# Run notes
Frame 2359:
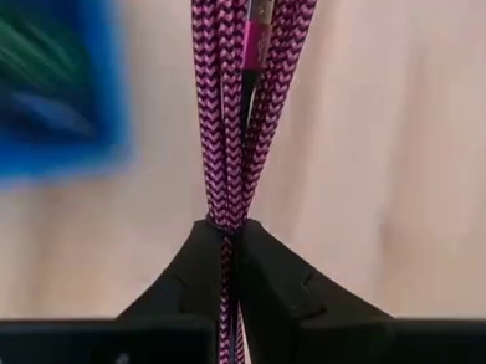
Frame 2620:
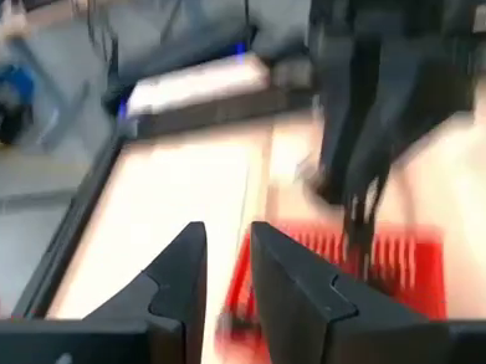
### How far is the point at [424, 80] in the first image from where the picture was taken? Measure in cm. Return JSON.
{"answer_cm": 20.9}

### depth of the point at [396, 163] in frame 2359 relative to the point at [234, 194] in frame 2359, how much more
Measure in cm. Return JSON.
{"answer_cm": 11.8}

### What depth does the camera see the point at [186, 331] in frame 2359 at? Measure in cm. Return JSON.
{"answer_cm": 3.5}

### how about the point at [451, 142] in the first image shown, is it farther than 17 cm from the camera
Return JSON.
{"answer": true}

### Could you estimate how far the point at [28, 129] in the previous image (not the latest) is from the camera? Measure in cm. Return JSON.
{"answer_cm": 16.0}

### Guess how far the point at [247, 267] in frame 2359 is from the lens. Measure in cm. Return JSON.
{"answer_cm": 8.7}

